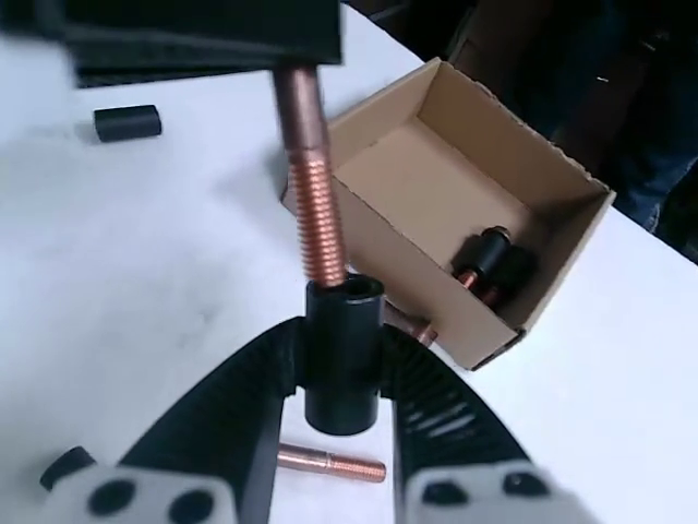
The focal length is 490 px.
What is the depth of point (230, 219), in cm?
28.2
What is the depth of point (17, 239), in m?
0.237
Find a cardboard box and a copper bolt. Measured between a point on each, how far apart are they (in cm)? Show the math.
Cardboard box: at (437, 164), depth ≈ 36.7 cm
Copper bolt: at (299, 104), depth ≈ 10.7 cm
Gap across the image ≈ 8.1 cm
Depth gap = 36.7 - 10.7 = 26.0 cm
Total distance = √(gap across the image² + depth gap²) = √(8.1² + 26.0²) = 27.2 cm
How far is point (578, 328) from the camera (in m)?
0.326
